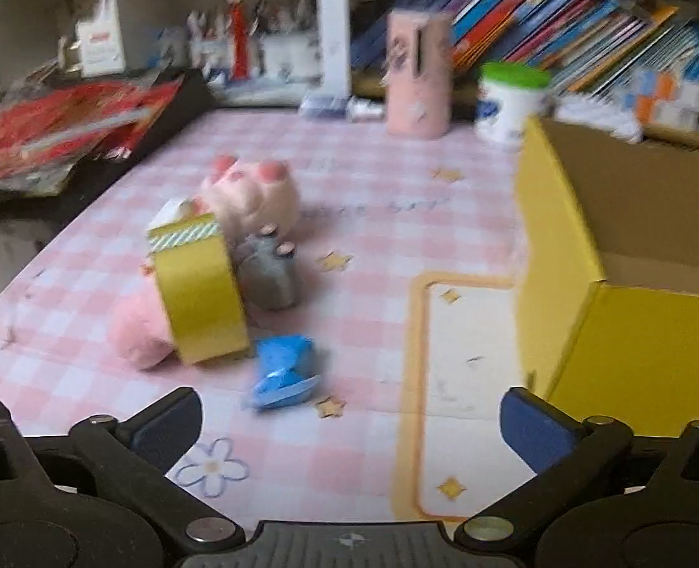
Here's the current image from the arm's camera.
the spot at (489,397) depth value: 27.7 centimeters.
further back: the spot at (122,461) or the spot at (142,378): The spot at (142,378).
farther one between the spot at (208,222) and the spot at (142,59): The spot at (142,59).
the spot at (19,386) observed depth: 27.5 centimeters.
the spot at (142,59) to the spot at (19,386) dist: 74.2 centimeters.
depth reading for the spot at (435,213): 44.7 centimeters.
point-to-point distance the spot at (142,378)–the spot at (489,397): 22.3 centimeters.
